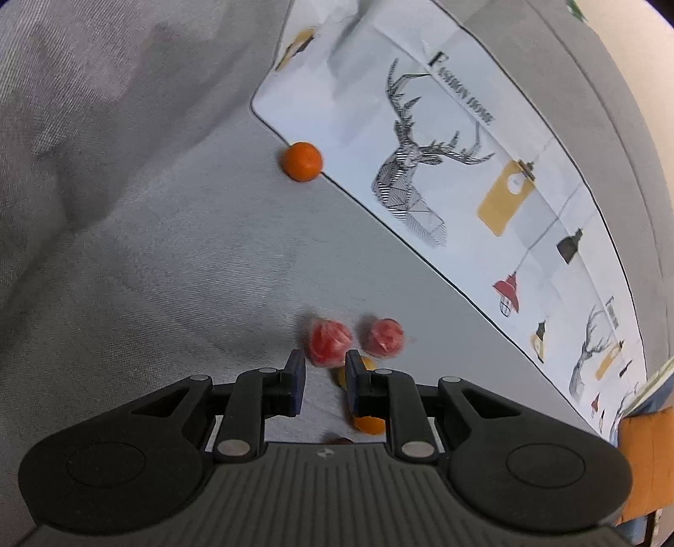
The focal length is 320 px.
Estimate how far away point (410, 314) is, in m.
0.297
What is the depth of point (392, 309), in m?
0.282
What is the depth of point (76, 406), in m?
0.112
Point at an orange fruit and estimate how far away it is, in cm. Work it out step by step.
Position in the image: (303, 160)
Endpoints: (288, 176), (316, 148)
Size in the image = sqrt((316 - 288)**2 + (176 - 148)**2) = 40 px
Physical size ~ 3.5 cm
Depth = focal length * physical size / size in the image = 320 * 3.5 / 40 = 28.0 cm
